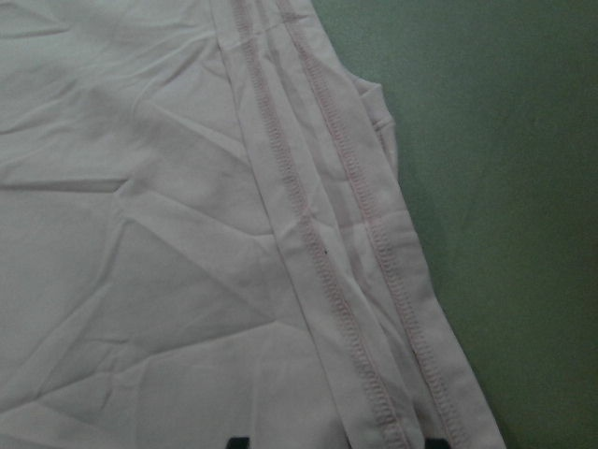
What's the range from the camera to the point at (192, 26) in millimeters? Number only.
249

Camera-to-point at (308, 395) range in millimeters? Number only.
181

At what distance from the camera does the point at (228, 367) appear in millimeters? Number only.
189

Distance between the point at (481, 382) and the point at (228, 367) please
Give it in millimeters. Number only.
106

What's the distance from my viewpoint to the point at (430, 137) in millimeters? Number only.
210

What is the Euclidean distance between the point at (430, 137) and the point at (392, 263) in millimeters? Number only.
66

